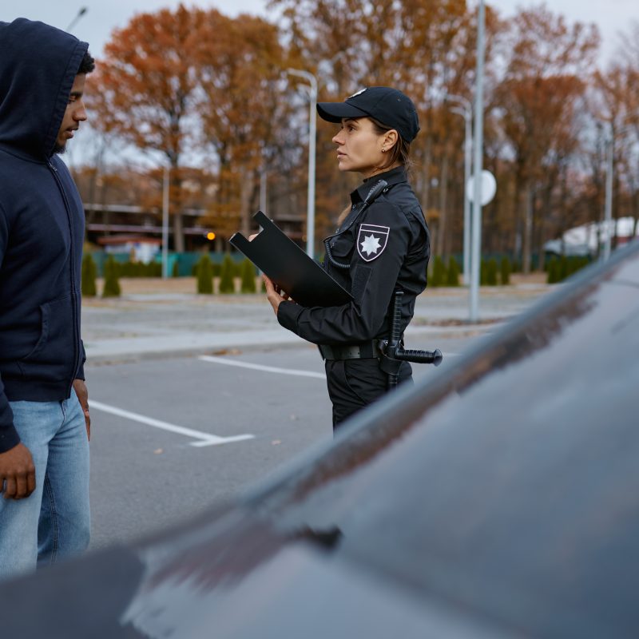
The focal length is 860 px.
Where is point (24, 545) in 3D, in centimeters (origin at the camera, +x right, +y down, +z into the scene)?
(-84, 64, 244)

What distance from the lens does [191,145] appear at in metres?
48.5

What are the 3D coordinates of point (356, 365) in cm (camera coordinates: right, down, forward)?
(12, 15, 285)

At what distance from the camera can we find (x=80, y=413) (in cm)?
273

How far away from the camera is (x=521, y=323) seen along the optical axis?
1189mm

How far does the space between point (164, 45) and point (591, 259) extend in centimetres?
2913

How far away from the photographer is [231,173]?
45812mm

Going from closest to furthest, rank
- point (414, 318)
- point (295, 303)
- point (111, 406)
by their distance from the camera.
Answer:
1. point (295, 303)
2. point (111, 406)
3. point (414, 318)

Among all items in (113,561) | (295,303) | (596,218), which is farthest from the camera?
(596,218)

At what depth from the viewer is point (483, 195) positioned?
18.7m

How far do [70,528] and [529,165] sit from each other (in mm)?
47615

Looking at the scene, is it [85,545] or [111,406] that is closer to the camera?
[85,545]

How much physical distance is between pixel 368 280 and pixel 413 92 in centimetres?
3264

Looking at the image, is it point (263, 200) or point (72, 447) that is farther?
point (263, 200)

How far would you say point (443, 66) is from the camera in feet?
127

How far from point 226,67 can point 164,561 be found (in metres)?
45.3

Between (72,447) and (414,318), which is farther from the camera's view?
(414,318)

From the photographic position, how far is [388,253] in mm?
2693

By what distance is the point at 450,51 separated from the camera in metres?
37.9

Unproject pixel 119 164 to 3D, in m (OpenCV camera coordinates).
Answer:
(-12.17, -9.40, 52.34)

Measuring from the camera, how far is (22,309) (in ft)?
7.91

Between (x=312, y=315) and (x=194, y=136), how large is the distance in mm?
46861

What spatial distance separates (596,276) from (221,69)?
4493cm
